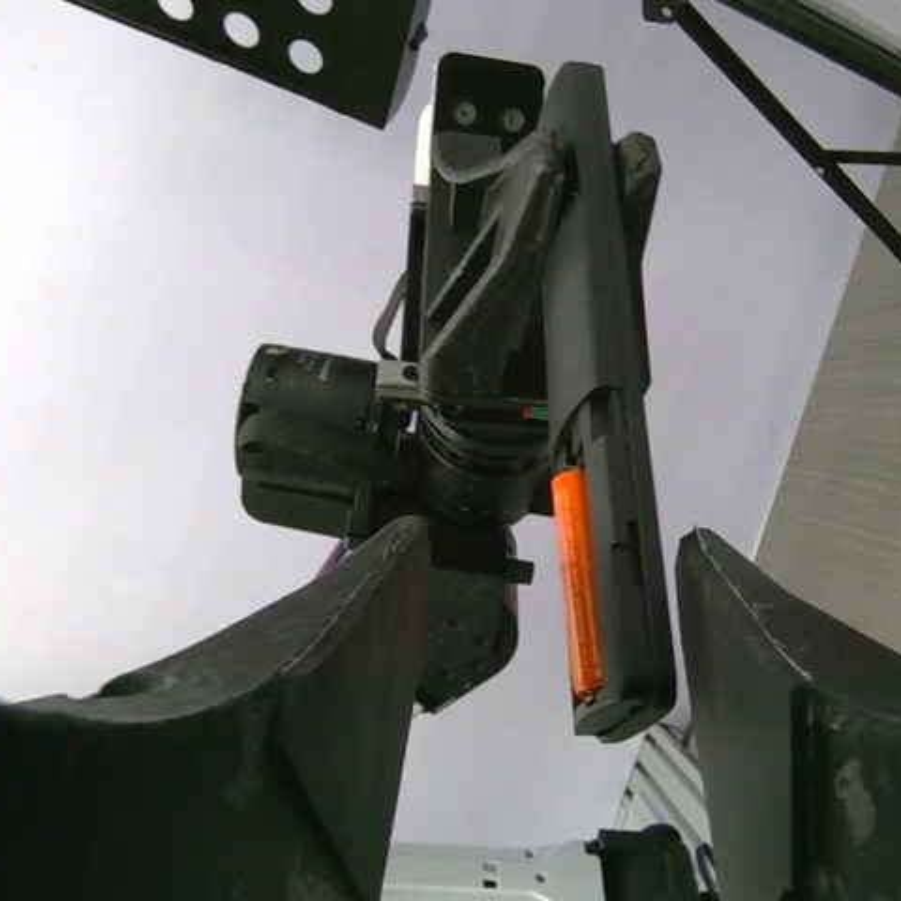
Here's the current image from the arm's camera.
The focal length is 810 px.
How far is it from the fingertips to the orange battery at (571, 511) in inches? Answer in a sentence. From the end effector fingertips to the orange battery it is 0.3 inches.
